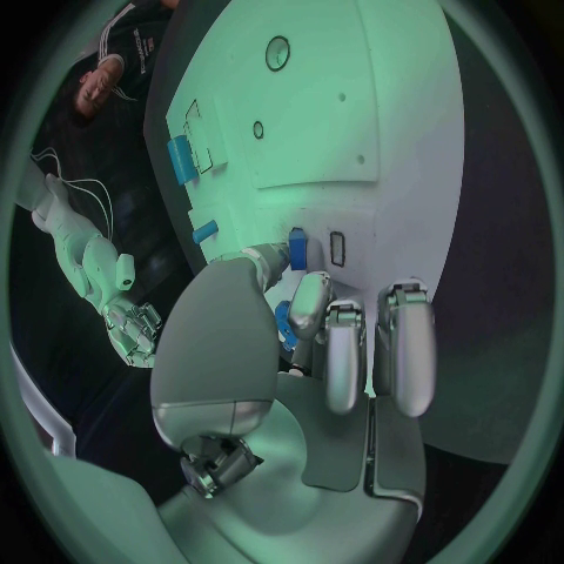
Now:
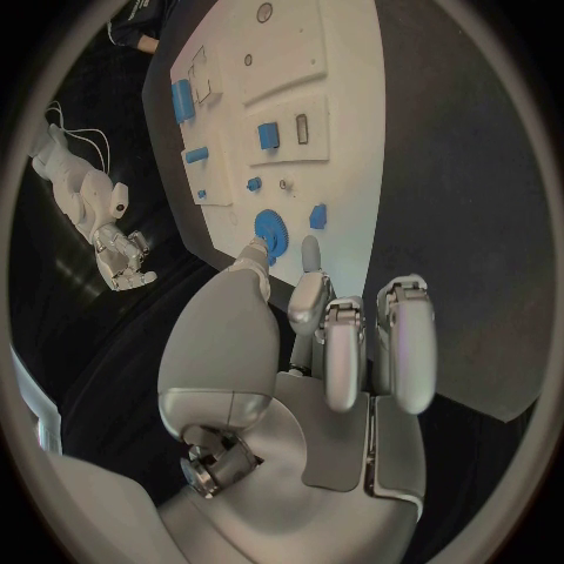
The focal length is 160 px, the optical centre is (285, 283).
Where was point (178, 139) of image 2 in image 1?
[183, 193]
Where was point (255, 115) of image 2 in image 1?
[273, 208]
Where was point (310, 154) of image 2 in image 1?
[346, 278]
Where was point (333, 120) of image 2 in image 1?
[379, 245]
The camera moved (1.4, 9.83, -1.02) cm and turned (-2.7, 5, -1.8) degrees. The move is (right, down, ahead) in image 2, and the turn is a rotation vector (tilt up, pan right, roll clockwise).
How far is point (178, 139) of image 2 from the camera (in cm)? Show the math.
In image 1: (183, 193)
Lens distortion: too large to triangulate
Depth by eye ≈ 27.0 cm
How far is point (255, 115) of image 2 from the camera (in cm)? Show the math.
In image 1: (273, 208)
Lens distortion: too large to triangulate
Depth by eye ≈ 15.1 cm
